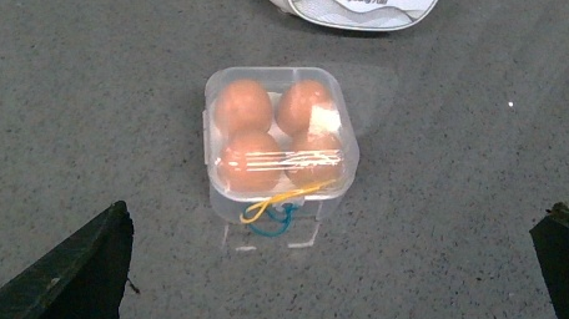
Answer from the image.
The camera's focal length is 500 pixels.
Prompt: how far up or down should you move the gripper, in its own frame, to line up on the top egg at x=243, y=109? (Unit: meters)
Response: down: 0.097 m

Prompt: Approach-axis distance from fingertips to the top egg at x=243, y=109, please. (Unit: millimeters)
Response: about 221 mm

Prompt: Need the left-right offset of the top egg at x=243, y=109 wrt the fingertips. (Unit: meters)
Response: left: 0.039 m

